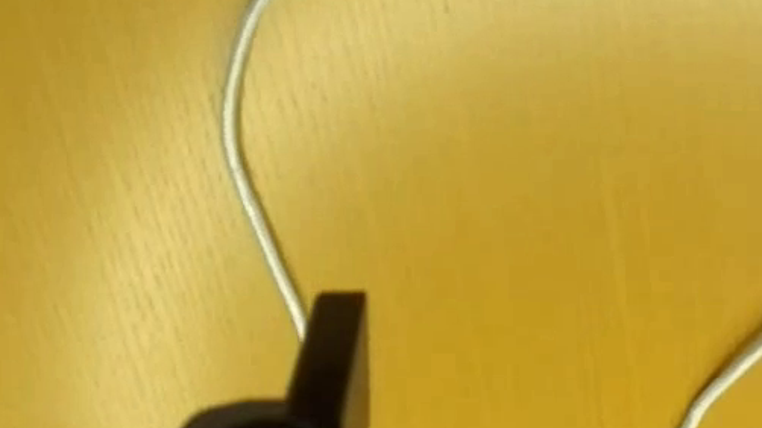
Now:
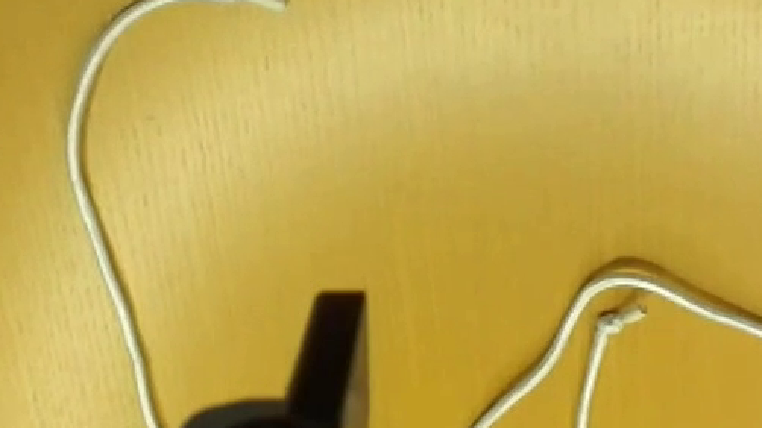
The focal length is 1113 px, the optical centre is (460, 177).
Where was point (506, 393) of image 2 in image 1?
[734, 357]
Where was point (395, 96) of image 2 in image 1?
[600, 28]
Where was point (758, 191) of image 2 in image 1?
out of view
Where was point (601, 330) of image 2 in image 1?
out of view
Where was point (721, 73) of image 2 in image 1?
out of view
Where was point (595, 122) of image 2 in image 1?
out of view
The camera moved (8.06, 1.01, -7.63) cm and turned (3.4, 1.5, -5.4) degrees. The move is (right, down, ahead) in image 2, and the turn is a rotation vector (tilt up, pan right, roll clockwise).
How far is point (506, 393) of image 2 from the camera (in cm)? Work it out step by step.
Same point in image 1: (734, 357)
Lens distortion: small
Without the rotation = (734, 357) rotated by (-3.4, -1.5, 5.4) degrees = (685, 448)
Parallax in x = 685 - 506 = 179 px
Pixels from centre = 685 - 460 = 225 px
Depth = (focal length · move right - pixels from centre · move ahead) / parallax = (1113 · 8.06 - 225 · (-7.63)) / 179 = (8970.78 - (-1716.75)) / 179 = 10687.53 / 179 = 59.7 cm
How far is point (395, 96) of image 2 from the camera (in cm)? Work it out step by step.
Same point in image 1: (600, 28)
Lens distortion: small
Without the rotation = (600, 28) rotated by (-3.4, -1.5, 5.4) degrees = (580, 107)
Parallax in x = 580 - 395 = 185 px
Pixels from centre = 580 - 460 = 120 px
Depth = (focal length · move right - pixels from centre · move ahead) / parallax = (1113 · 8.06 - 120 · (-7.63)) / 185 = (8970.78 - (-915.6)) / 185 = 9886.38 / 185 = 53.4 cm
